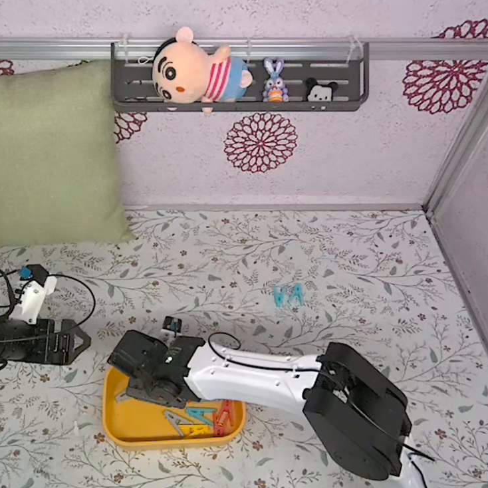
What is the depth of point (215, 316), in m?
1.044
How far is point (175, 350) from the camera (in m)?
0.679
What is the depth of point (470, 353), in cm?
98.7
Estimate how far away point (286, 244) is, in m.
1.179
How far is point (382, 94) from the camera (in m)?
1.066
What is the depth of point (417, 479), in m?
0.583
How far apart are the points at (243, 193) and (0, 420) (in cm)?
76.5
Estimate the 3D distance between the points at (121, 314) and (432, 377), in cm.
62.7
